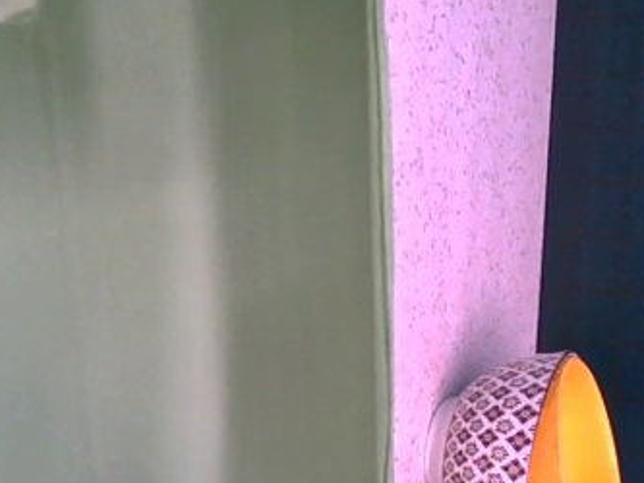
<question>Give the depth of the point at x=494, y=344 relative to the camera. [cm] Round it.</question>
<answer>45 cm.</answer>
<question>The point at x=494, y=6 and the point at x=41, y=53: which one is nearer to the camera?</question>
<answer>The point at x=41, y=53.</answer>
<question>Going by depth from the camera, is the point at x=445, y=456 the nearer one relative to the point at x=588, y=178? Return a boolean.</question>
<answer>True</answer>
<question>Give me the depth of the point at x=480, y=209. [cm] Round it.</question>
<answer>42 cm.</answer>
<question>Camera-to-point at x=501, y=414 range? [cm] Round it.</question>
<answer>33 cm.</answer>
